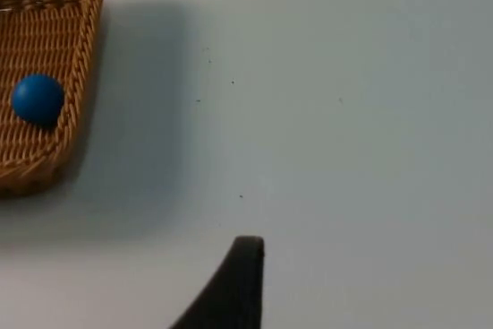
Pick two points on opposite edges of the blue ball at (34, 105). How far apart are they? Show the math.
Real size ≈ 4.4 cm
Edges: (28, 122), (46, 75)
Size in the image = √((46 - 28)² + (122 - 75)²) = 50 px
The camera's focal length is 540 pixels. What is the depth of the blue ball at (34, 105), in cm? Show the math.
Depth = focal length × real size / size in the image = 540 × 4.4 / 50 = 47.5 cm
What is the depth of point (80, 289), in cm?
41.0
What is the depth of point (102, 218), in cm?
45.0
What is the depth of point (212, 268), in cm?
42.0
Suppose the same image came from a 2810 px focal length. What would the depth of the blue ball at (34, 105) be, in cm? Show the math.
Depth = focal length × real size / size in the image = 2810 × 4.4 / 50 = 247.3 cm
